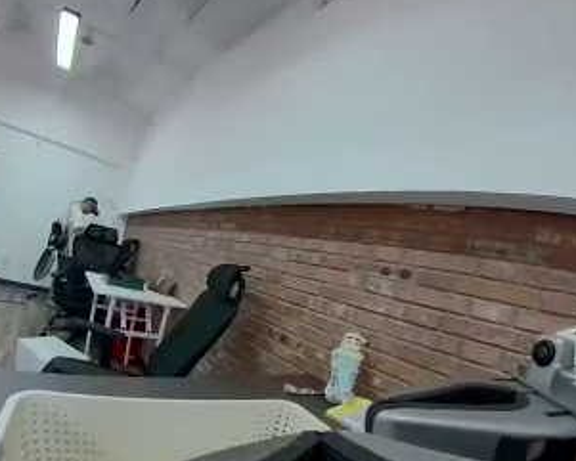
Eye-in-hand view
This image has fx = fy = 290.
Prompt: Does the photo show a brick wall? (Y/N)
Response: Y.

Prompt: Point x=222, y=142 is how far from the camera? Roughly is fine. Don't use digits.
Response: One hundred ninety-five centimetres.

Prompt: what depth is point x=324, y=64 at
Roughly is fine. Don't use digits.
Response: One hundred forty centimetres.

